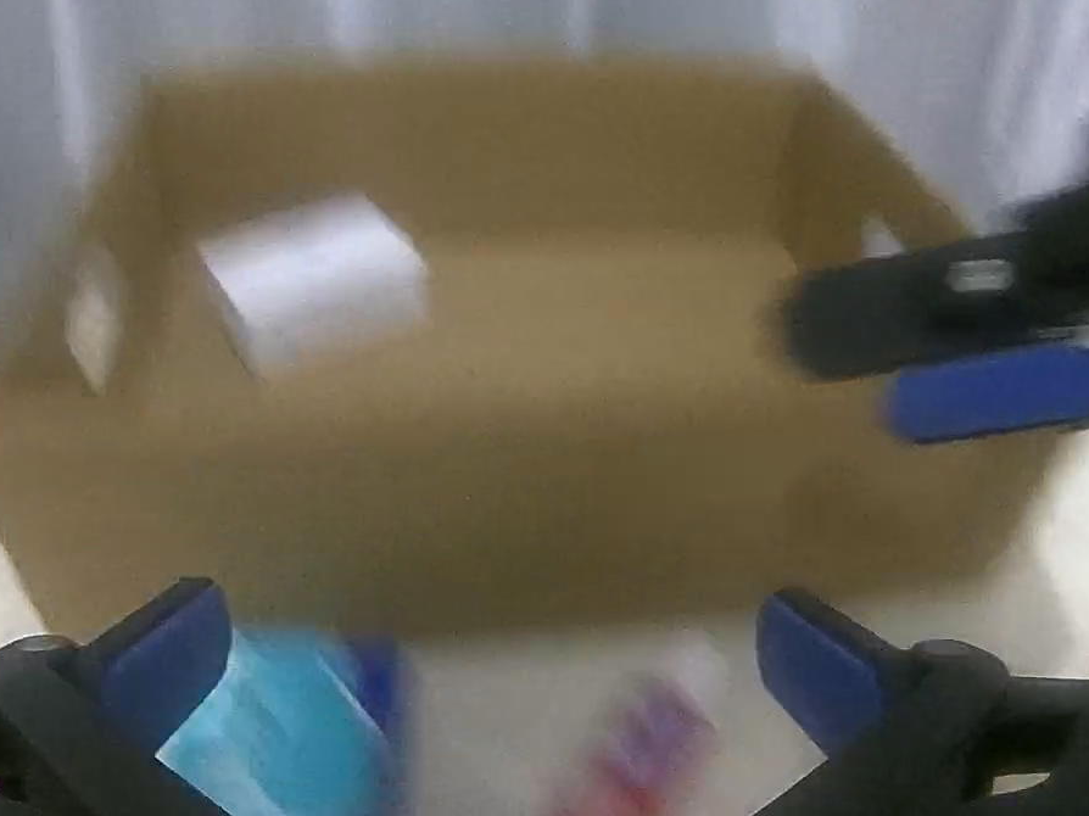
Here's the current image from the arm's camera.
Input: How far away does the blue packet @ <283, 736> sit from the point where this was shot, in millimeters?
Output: Roughly 221 mm
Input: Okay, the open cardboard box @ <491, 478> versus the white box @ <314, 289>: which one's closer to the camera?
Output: The open cardboard box
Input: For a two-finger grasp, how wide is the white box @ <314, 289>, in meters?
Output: Roughly 0.097 m
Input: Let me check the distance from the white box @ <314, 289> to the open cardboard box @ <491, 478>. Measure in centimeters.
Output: Roughly 19.5 cm
